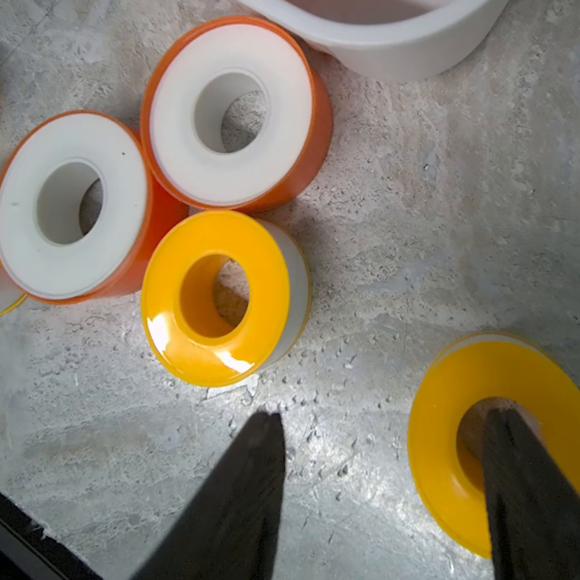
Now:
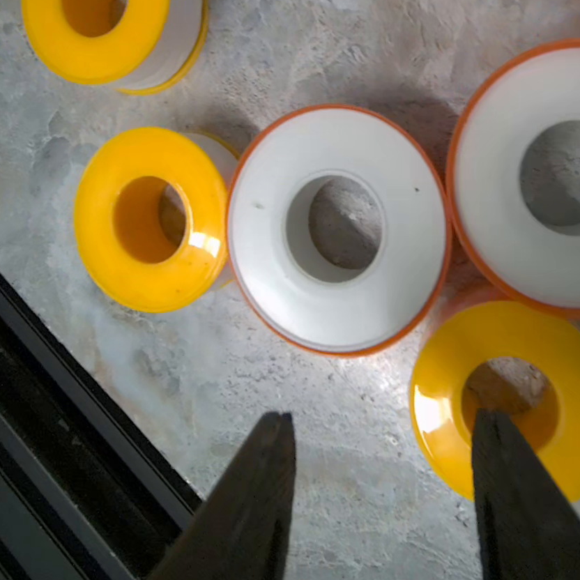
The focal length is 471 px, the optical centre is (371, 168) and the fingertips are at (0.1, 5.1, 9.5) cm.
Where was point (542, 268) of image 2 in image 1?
[219, 183]
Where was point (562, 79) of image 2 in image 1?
[208, 51]
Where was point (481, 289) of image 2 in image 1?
[185, 216]
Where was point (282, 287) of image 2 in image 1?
[35, 258]
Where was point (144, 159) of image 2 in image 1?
out of view
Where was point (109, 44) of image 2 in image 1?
out of view
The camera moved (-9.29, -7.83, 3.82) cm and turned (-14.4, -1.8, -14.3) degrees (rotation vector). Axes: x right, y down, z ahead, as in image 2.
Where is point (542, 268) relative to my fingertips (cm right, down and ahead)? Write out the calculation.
In image 1: (219, 183)
Lens distortion: small
Corrected for the turn = (219, 183) rotated by (14.4, 1.8, 14.3) degrees = (246, 27)
Parallax in x = 246 − 542 = -296 px
Pixels from centre = 246 − 371 = -125 px
Depth = (focal length × move right − pixels from centre × move ahead) / parallax = (471 × (-9.29) − (-125) × 3.82) / (-296) = (-4375.59 − (-477.5)) / (-296) = -3898.09 / (-296) = 13.2 cm
Right of the camera ≈ 4.8 cm
Down from the camera ≈ 2.6 cm
Offset = (right, down, depth) − fingertips = (4.8, 2.6, 13.2) − (0.1, 5.1, 9.5) = (4.7, -2.5, 3.7) cm
Between the fingers? no
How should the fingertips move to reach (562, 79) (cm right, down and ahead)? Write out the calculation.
In image 1: (208, 51)
Lens distortion: small
Corrected for the turn = (208, 51) rotated by (14.4, 1.8, 14.3) degrees = (260, -124)
Parallax in x = 260 − 562 = -302 px
Pixels from centre = 260 − 371 = -111 px
Depth = (focal length × move right − pixels from centre × move ahead) / parallax = (471 × (-9.29) − (-111) × 3.82) / (-302) = (-4375.59 − (-424.02)) / (-302) = -3951.57 / (-302) = 13.1 cm
Right of the camera ≈ 5.3 cm
Down from the camera ≈ -2.3 cm
Offset = (right, down, depth) − fingertips = (5.3, -2.3, 13.1) − (0.1, 5.1, 9.5) = (5.2, -7.4, 3.6) cm
Between the fingers? no
